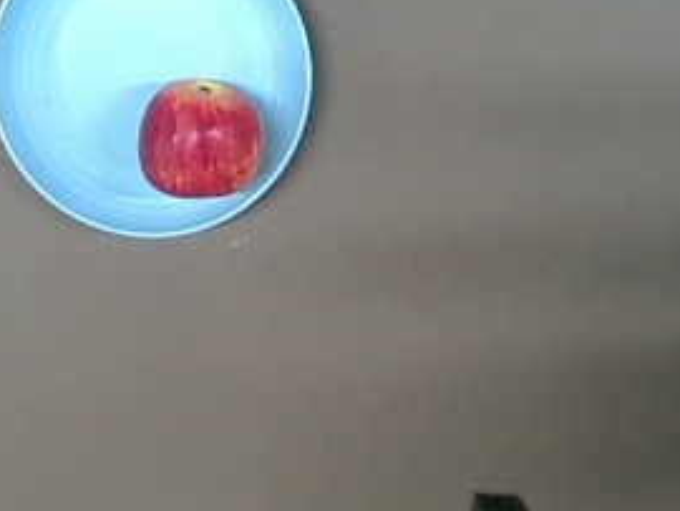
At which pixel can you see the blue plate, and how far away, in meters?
[94, 46], 0.591 meters

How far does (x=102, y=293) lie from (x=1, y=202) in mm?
89

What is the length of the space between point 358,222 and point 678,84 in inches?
8.46

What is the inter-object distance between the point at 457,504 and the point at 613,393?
0.420 ft

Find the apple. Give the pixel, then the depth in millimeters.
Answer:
[202, 139], 550 millimeters

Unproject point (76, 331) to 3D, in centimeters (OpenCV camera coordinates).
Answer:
(-17.6, 5.0, 64.4)

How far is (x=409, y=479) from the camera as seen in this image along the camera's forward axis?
2.231 ft

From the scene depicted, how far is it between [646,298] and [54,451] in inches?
16.03

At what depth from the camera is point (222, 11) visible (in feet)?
1.93

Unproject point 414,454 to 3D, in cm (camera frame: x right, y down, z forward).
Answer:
(4.8, 13.2, 67.6)

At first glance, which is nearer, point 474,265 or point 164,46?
point 164,46

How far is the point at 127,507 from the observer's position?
67.9cm

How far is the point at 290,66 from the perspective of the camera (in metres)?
0.59

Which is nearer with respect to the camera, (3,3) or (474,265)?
(3,3)

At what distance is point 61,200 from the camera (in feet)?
1.97

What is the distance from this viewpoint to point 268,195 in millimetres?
625

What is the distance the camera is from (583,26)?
60.6 cm

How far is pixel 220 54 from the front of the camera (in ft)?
1.95

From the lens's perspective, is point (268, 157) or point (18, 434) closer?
point (268, 157)
